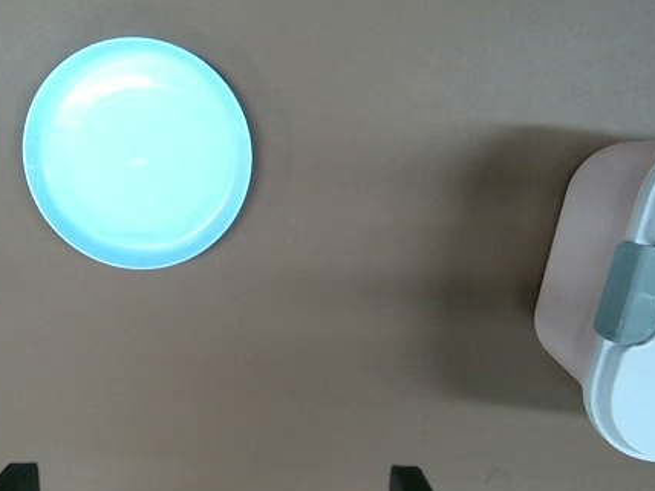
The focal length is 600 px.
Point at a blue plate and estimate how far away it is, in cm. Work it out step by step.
Location: (135, 141)
Opposite edges: (137, 39), (137, 268)
Size in the image = 268 − 39 = 229 px
Real size ≈ 18.4 cm
Distance = focal length × real size ÷ size in the image = 600 × 18.4 ÷ 229 = 48.2 cm
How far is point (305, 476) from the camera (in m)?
0.582
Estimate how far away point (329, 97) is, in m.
0.488
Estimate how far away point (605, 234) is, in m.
0.419
